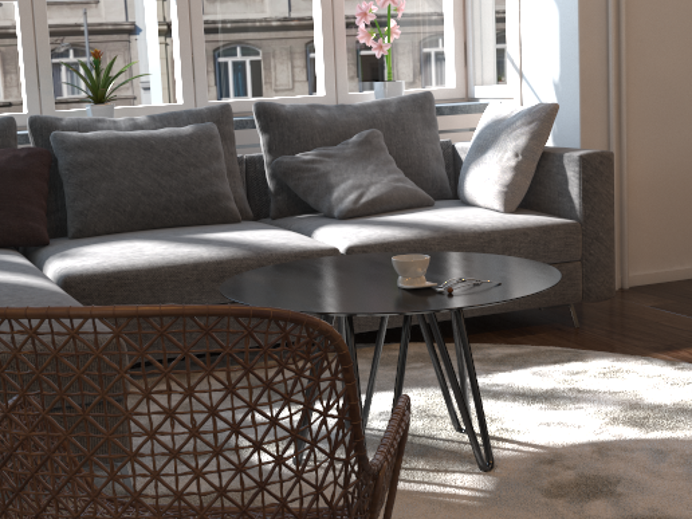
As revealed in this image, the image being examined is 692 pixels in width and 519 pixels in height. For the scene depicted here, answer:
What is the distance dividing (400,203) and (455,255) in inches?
52.3

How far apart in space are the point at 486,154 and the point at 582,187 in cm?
43

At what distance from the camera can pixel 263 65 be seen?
54.4 m

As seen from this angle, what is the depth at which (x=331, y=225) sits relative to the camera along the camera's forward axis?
435 cm

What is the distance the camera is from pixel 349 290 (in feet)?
9.29

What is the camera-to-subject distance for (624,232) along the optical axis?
5129 millimetres

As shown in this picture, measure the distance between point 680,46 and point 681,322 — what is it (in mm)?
1355

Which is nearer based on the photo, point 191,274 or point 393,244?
point 191,274

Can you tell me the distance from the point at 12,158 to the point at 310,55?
50.8 metres

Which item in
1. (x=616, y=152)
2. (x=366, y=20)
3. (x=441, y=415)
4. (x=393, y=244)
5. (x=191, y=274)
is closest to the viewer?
(x=441, y=415)

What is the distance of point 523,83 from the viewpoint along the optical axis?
5.38 m

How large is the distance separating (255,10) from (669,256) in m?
50.6

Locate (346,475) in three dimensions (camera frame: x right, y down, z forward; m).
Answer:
(0.00, 0.29, 1.59)

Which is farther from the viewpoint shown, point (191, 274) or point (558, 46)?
point (558, 46)

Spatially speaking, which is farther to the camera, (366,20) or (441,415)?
(366,20)

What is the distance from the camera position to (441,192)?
503cm

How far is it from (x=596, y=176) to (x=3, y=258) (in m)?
2.13

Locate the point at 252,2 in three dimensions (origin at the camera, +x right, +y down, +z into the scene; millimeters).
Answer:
(-4279, -11799, 54159)

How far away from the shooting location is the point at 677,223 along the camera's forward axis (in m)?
5.27

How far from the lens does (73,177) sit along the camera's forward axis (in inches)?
170

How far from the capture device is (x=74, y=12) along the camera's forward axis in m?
56.5

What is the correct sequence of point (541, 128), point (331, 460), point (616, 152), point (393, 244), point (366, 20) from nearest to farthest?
point (331, 460)
point (393, 244)
point (541, 128)
point (616, 152)
point (366, 20)

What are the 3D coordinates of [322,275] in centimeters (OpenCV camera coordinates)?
(-6, 4, 305)
